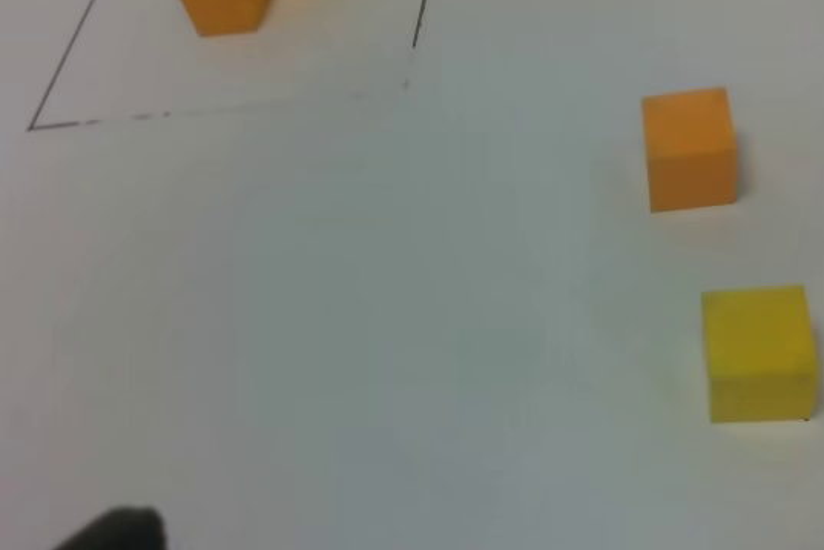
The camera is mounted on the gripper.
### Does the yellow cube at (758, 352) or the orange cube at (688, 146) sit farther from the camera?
For the yellow cube at (758, 352) versus the orange cube at (688, 146), the deeper object is the orange cube.

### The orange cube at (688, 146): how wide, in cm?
To fit around the orange cube at (688, 146), the fingers should spread 4.0 cm.

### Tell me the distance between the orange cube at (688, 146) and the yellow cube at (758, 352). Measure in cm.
The straight-line distance between the orange cube at (688, 146) and the yellow cube at (758, 352) is 11.6 cm.

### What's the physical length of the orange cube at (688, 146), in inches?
The estimated length of the orange cube at (688, 146) is 2.2 in.

